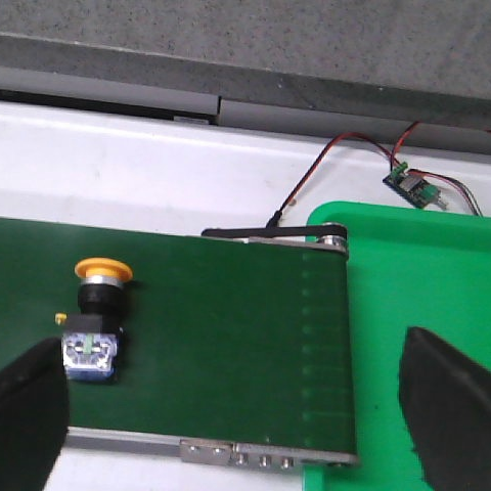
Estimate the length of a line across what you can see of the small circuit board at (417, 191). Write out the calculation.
Real span ≈ 5.0 cm
Edges: (392, 171), (432, 202)
Span in pixels = √((432 − 392)² + (202 − 171)²) = 51 px
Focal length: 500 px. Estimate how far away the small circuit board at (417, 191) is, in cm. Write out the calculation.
Depth = focal length × real span / span in pixels = 500 × 5.0 / 51 = 49.0 cm
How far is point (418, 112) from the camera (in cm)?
48.1
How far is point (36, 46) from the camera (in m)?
0.457
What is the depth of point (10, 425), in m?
0.086
